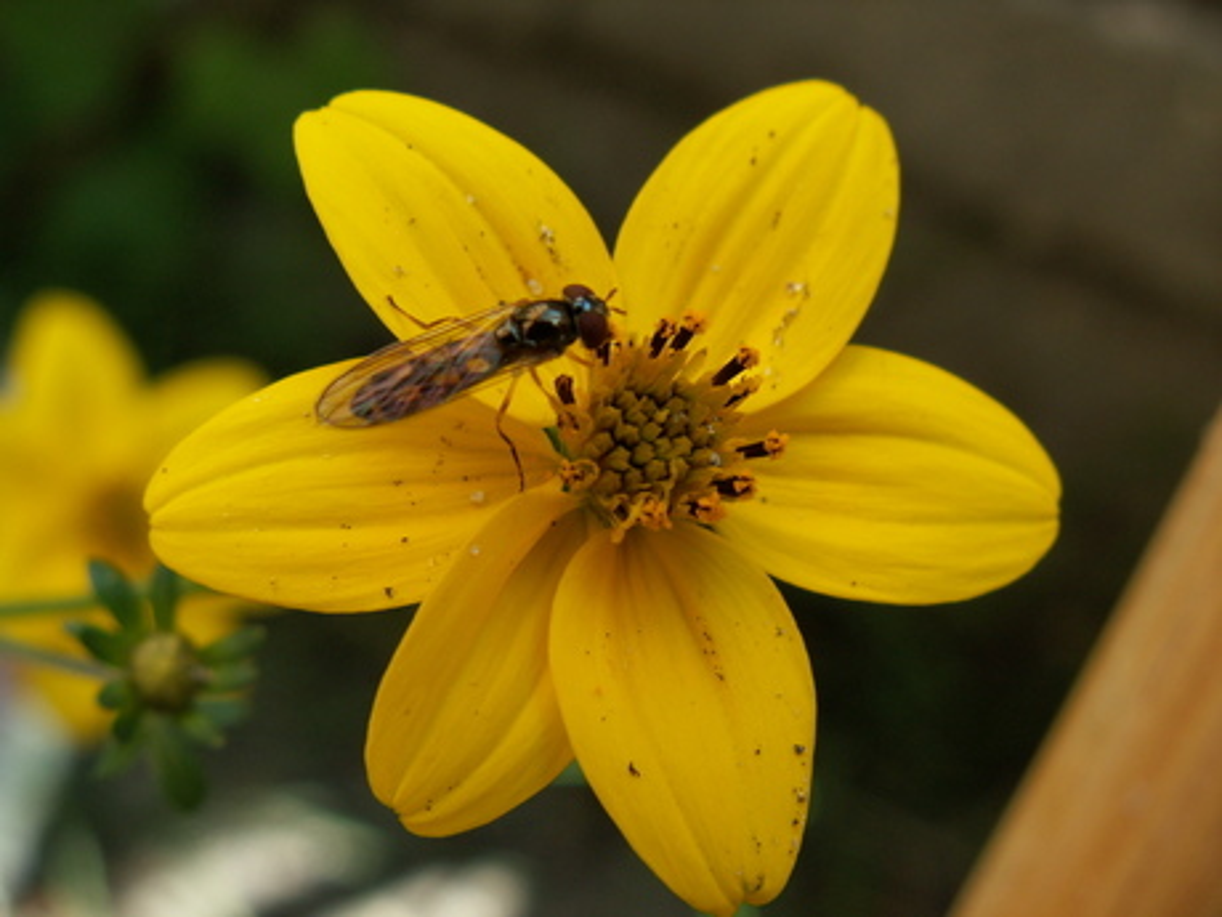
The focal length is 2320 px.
the yellow flower at [617, 474] width - 2.0 centimeters
the yellow flower at [617, 474] / the fly at [463, 360] distance - 0.7 centimeters
